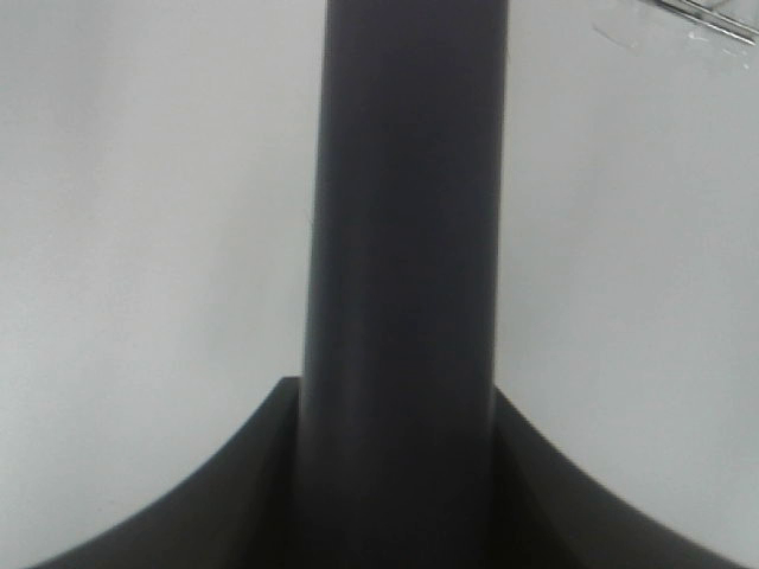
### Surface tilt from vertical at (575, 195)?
90 deg.

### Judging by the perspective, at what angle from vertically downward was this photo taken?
16 deg.

